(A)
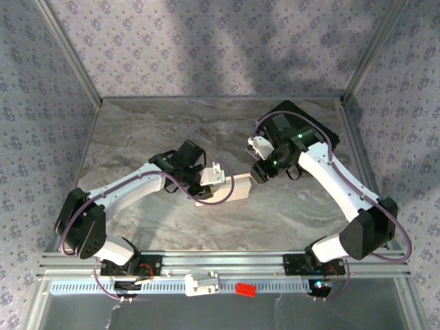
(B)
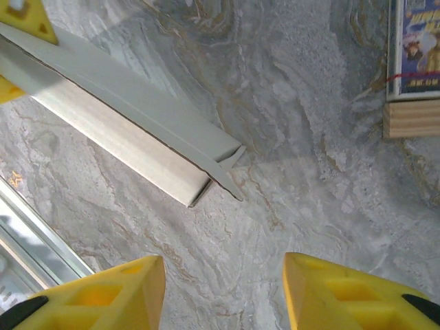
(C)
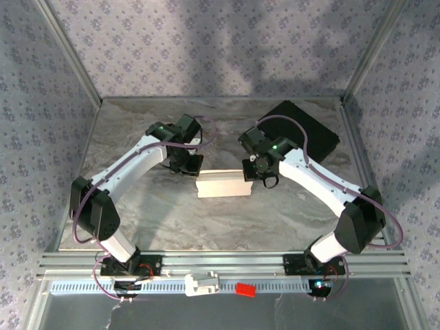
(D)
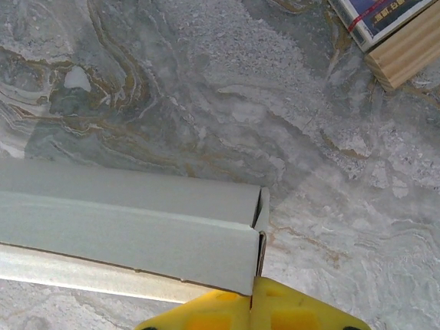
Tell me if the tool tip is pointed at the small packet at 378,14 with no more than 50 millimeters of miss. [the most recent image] no
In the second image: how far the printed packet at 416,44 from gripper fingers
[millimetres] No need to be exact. 237 millimeters
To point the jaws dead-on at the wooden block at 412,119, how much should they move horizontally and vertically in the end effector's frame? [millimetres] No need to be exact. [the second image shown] right: 160 millimeters, up: 12 millimeters
